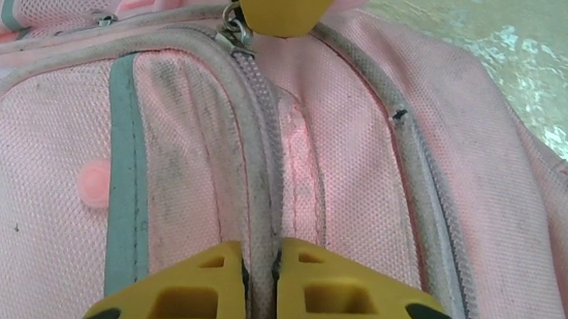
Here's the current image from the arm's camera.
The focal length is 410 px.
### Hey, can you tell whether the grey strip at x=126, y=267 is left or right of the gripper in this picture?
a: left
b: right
a

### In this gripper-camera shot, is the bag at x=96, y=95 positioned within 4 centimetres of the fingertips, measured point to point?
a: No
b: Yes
a

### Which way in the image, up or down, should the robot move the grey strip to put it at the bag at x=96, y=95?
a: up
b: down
a

